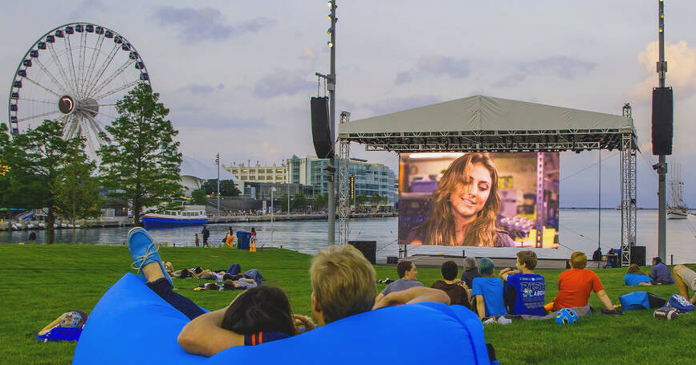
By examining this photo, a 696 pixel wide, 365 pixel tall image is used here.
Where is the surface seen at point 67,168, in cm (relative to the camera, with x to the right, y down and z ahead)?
(-1540, -74, 3262)

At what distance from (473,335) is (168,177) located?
3041 cm

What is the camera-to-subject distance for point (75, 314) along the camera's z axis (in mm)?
5877

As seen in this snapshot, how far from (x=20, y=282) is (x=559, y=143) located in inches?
683

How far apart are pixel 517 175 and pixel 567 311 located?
1495 cm

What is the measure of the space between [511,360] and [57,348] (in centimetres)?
394

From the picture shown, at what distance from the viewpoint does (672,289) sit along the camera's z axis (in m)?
9.04

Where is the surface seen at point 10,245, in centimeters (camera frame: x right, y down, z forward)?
(-1180, 223, 2079)

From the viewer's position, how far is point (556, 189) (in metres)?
20.2

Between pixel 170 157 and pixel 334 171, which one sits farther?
pixel 170 157

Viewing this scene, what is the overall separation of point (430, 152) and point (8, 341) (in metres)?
17.3

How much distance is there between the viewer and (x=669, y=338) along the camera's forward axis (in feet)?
15.7

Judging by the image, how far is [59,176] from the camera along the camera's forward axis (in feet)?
107

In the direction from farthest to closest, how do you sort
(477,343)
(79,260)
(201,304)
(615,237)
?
(615,237)
(79,260)
(201,304)
(477,343)

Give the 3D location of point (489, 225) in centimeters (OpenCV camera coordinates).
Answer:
(519, 156, 2062)

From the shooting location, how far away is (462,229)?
68.6 ft

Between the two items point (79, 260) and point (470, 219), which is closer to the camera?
point (79, 260)

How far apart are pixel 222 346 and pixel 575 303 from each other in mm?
5216

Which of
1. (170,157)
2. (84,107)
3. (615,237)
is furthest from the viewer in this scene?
(615,237)

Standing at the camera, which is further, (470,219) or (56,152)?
(56,152)

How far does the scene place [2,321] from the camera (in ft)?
22.6

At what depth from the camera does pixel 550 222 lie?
66.2 feet

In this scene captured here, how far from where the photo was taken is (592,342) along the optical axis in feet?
15.8
